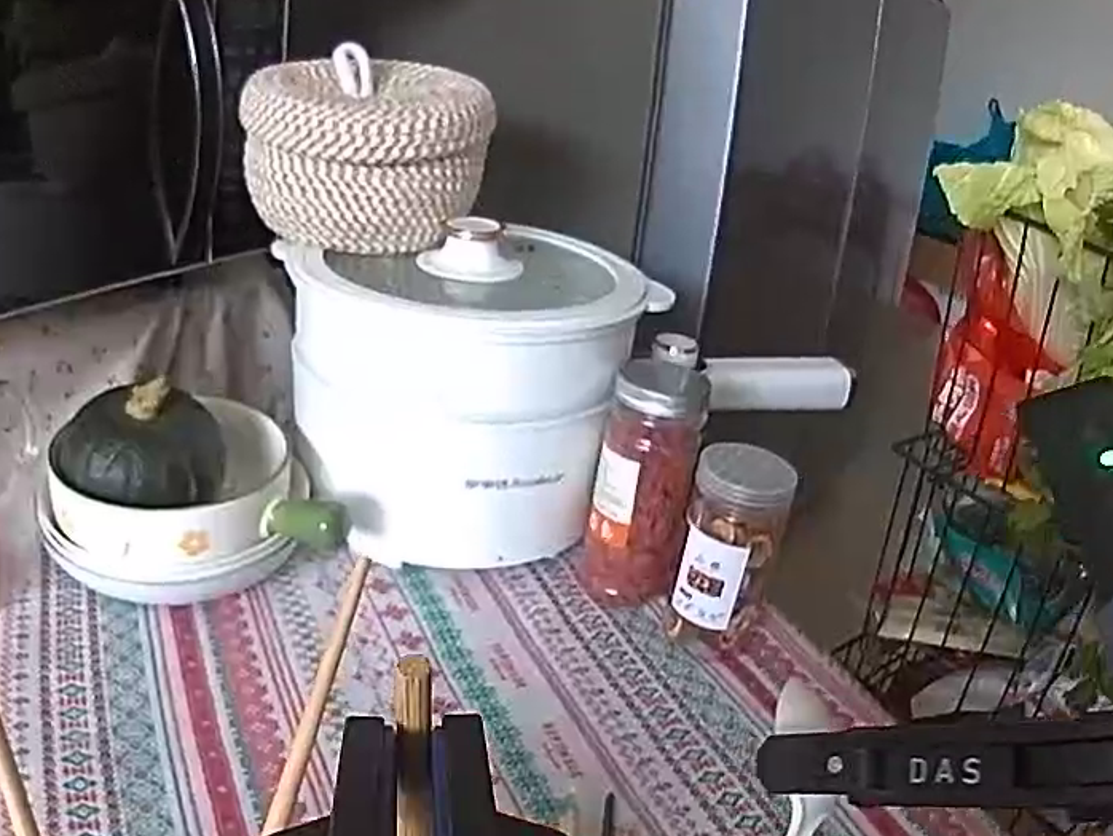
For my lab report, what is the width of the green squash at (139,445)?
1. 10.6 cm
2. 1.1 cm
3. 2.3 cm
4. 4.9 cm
1
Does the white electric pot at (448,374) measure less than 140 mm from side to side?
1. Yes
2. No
2
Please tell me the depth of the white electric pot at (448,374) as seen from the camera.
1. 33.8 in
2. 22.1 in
2
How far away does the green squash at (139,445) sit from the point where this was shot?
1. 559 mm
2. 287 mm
1
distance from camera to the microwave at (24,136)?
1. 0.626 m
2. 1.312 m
1
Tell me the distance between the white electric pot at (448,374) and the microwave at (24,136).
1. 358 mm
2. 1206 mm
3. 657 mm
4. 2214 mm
1
